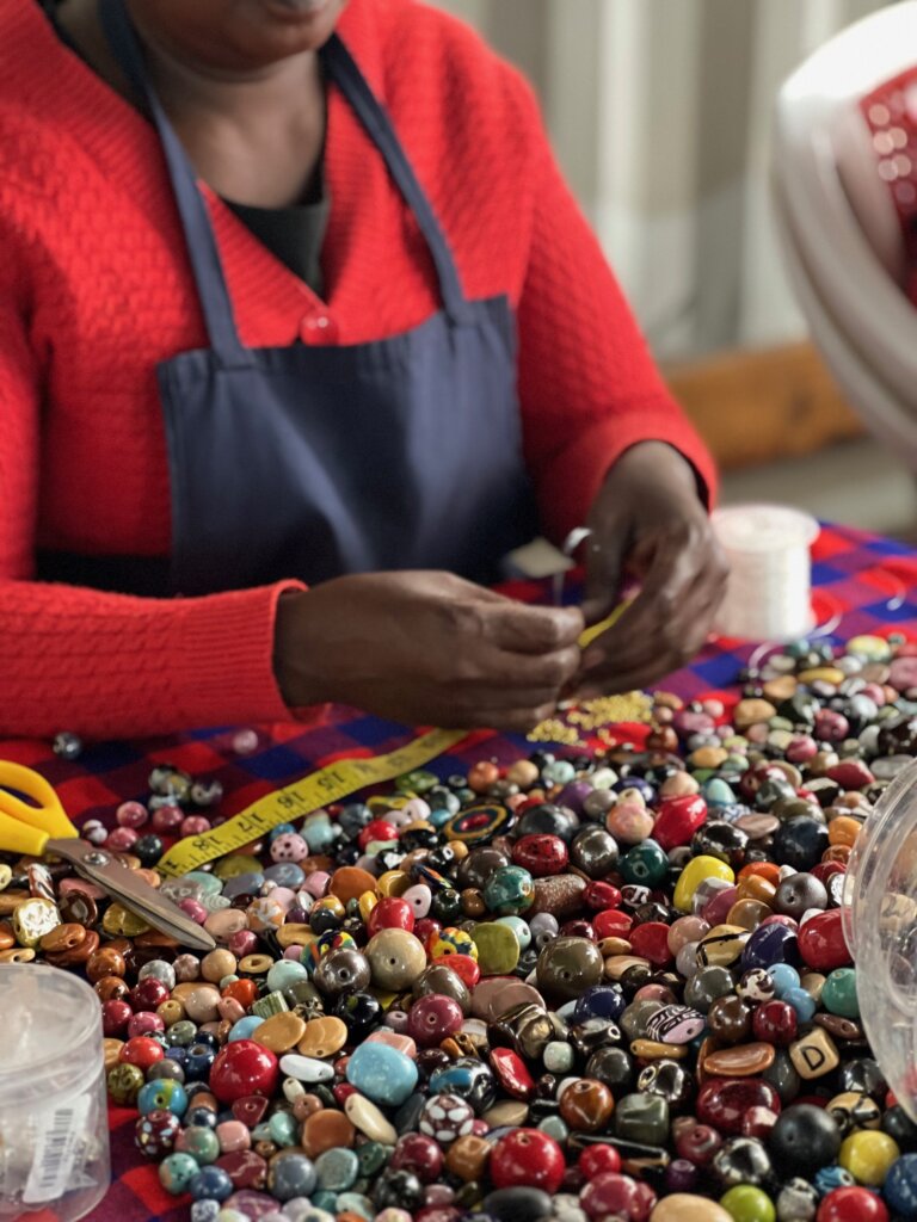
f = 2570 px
Query: The brown bead located at column 740, row 1061 and the white thread spool: which one is nearer to the camera? Reply in plain English.
Result: Depth-wise, of the brown bead located at column 740, row 1061 and the white thread spool, the nearer is the brown bead.
Query: What's the distance from my viewpoint to the blue bead located at column 382, row 1073 (metres)? Reply in plain English.
Result: The blue bead located at column 382, row 1073 lies at roughly 0.850 m from the camera.
Query: Is the point at column 860, row 255 nearer the camera than the point at column 245, row 244, or is it the reverse? Reply in plain English.
Result: Looking at the point at column 860, row 255 and the point at column 245, row 244, what sits nearer the lens is the point at column 860, row 255.
Query: is the camera less than 2 m away from the red bead located at column 732, row 1102
(Y/N)
Result: Y
Query: Give the depth of the yellow measuring tape relative to the camera. In metres, please. Reply in plain English.
Result: The yellow measuring tape lies at roughly 1.048 m from the camera.
Query: distance from camera to the point at column 786, row 561 (metres)? Reply in plain English.
Result: The depth of the point at column 786, row 561 is 1.189 m.
Query: Camera-to-point at column 900, row 994 range (metres)? Reply in plain English.
Result: The z-distance from the camera to the point at column 900, row 994 is 0.818 m.
